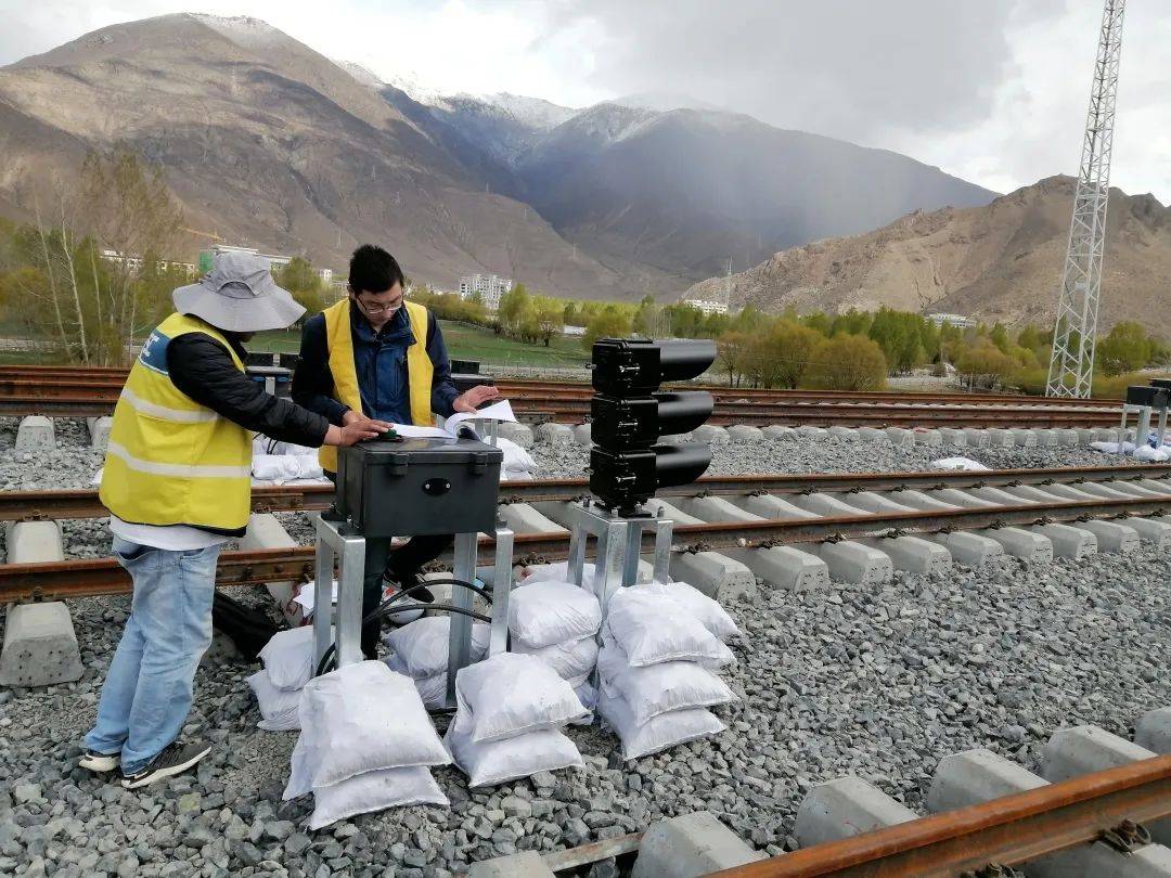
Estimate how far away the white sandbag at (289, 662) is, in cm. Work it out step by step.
Edges: (289, 628), (289, 690)
Real size ≈ 28.1 cm
Size in pixels = 690 - 628 = 62 px
Focal length ≈ 900 px
Distance from the camera = focal length × real size / size in pixels = 900 × 28.1 / 62 = 407.9 cm
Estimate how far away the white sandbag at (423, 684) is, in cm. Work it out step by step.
Edges: (395, 656), (443, 709)
Real size ≈ 33.7 cm
Size in pixels = √((443 - 395)² + (709 - 656)²) = 72 px
Distance from the camera = focal length × real size / size in pixels = 900 × 33.7 / 72 = 421.3 cm
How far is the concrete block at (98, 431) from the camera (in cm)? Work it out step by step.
Edges: (102, 415), (102, 452)
Real size ≈ 36.9 cm
Size in pixels = 452 - 415 = 37 px
Distance from the camera = focal length × real size / size in pixels = 900 × 36.9 / 37 = 897.6 cm
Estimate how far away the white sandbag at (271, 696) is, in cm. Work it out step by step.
Edges: (264, 670), (264, 730)
Real size ≈ 26.6 cm
Size in pixels = 730 - 670 = 60 px
Distance from the camera = focal length × real size / size in pixels = 900 × 26.6 / 60 = 399.0 cm
